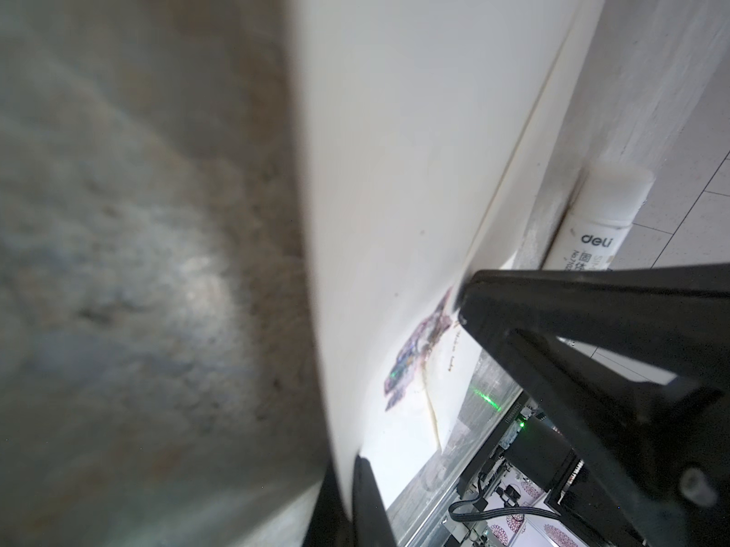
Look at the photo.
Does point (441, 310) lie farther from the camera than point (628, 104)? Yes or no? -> No
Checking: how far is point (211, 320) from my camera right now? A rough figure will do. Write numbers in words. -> Four centimetres
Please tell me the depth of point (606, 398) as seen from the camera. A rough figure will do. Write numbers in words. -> Ten centimetres
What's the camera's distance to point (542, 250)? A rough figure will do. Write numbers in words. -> Sixteen centimetres
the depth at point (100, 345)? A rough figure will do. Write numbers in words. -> Three centimetres
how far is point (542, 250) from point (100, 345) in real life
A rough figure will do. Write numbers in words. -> Eighteen centimetres
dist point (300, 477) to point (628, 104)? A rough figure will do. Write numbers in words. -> Twenty centimetres
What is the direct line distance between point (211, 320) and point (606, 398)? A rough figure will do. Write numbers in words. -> Eleven centimetres
